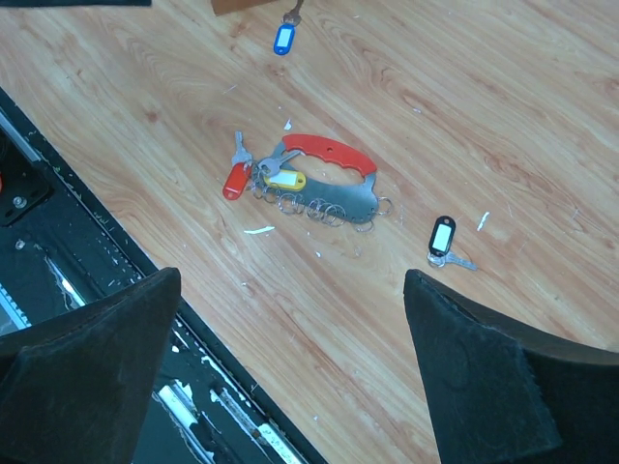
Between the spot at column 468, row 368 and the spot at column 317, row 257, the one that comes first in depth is the spot at column 468, row 368.
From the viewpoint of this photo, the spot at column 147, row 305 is 12.0 centimeters away.
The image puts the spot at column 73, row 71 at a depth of 50.2 centimeters.
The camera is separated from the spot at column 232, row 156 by 45.4 centimeters.
